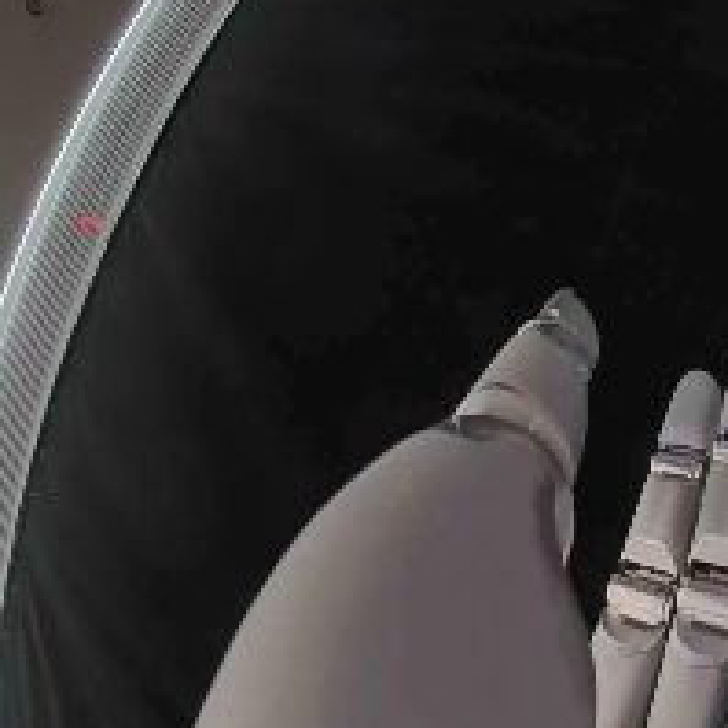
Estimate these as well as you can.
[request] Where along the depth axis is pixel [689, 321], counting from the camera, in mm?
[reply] About 562 millimeters.
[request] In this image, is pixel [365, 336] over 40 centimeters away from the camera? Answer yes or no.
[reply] yes
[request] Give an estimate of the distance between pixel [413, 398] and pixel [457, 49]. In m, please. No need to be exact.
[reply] Straight line: 0.59 meters.
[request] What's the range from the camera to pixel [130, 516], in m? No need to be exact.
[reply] Somewhere near 0.95 meters.
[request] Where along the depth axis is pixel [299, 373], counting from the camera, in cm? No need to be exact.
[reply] It's about 84 centimeters away.
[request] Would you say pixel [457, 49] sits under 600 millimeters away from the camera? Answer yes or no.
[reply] no
